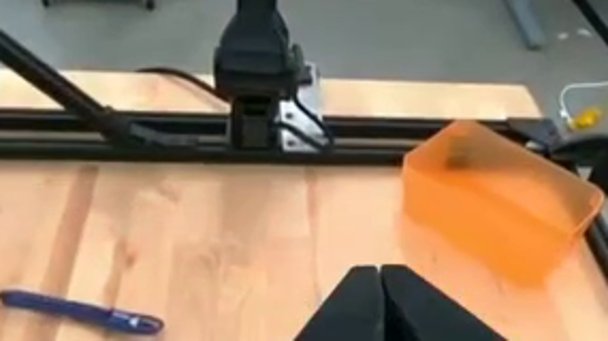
Of the spot at pixel (197, 222) and the spot at pixel (370, 297), the camera is closer to the spot at pixel (370, 297).
The range from the camera to the spot at pixel (466, 37) is 2783 millimetres.
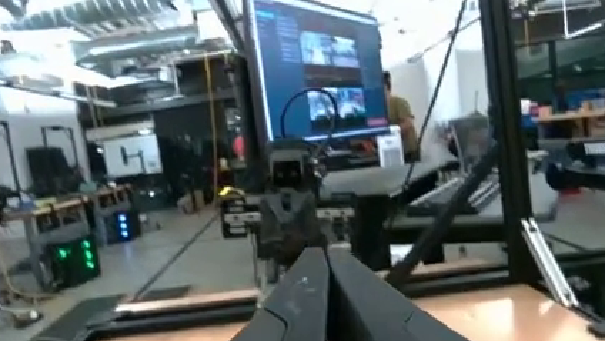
Of the spot at pixel (373, 46) and the spot at pixel (447, 211), the camera is closer to the spot at pixel (447, 211).
The range from the camera to the spot at pixel (348, 230) is 628 millimetres.
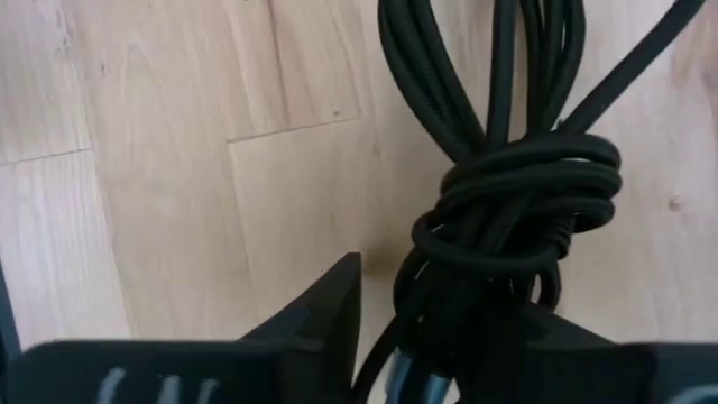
The range from the camera to the spot at pixel (358, 53) is 104 millimetres.
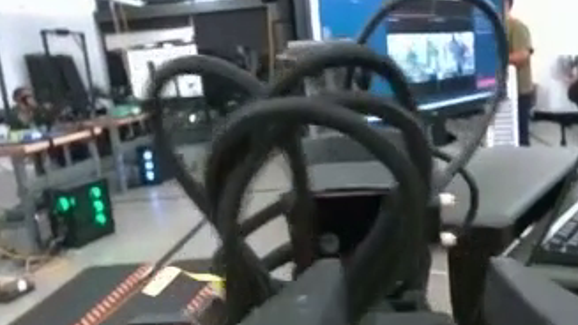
The range from the camera to the spot at pixel (453, 87) is 1218 millimetres.
